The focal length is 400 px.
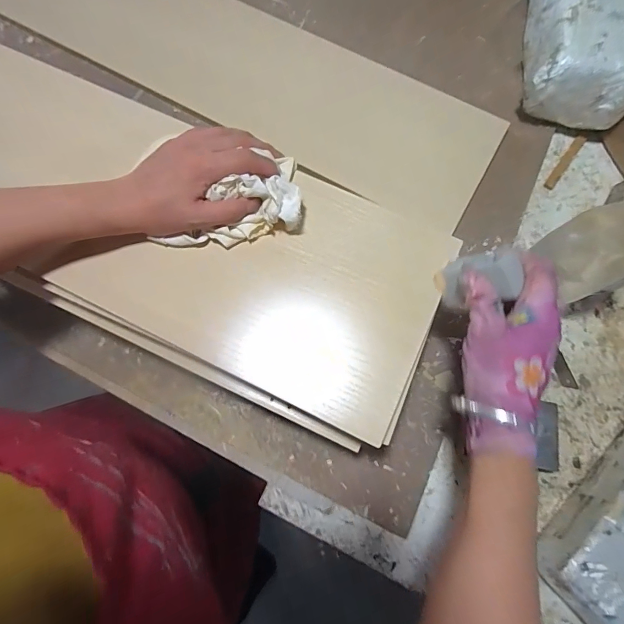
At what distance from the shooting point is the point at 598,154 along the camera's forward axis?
0.540 meters

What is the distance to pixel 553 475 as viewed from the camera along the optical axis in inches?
17.25

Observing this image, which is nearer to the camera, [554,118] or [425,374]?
[425,374]

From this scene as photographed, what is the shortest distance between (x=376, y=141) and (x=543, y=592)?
56.0cm

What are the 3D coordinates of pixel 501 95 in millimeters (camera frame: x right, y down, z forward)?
(277, -318, 552)

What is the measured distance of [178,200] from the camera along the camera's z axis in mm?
322

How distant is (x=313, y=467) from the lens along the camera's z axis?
42.6 centimetres

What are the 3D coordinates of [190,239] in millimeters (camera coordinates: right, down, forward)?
(-108, -66, 351)

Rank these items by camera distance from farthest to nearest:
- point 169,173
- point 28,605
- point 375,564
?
point 375,564 → point 169,173 → point 28,605

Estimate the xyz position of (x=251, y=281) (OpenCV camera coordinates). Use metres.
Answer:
(-0.101, -0.053, 0.660)

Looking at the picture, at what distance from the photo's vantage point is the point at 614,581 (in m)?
0.354

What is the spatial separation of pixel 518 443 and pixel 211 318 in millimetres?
525

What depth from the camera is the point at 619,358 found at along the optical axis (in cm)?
46.9

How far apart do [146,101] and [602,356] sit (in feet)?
2.273

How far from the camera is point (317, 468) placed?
425 mm

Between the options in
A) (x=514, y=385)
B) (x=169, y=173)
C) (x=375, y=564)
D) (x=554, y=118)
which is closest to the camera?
(x=514, y=385)

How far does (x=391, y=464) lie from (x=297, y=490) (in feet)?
0.336

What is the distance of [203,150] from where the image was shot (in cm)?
32.2

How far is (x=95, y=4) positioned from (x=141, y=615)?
2.545ft

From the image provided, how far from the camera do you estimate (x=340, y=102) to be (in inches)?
19.86

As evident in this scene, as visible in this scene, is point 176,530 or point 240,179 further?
point 240,179

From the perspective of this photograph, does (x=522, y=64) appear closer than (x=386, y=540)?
No

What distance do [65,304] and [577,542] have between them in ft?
1.737
